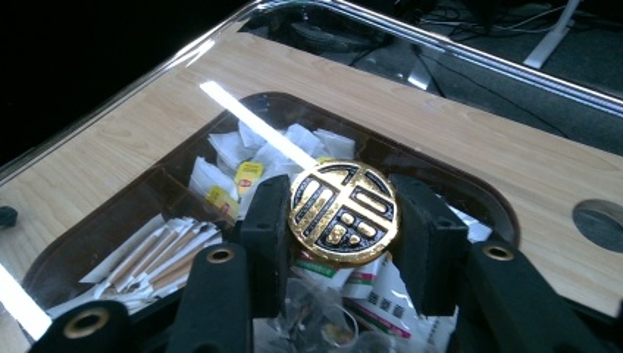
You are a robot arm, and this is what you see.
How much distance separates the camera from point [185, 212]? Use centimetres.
27.2
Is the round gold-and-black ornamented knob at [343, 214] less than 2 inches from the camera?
No
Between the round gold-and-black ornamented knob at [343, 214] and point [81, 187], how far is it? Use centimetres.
35.3
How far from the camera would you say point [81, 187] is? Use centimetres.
33.7
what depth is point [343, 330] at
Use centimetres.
18.0
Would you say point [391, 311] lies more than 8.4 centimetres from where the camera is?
Yes
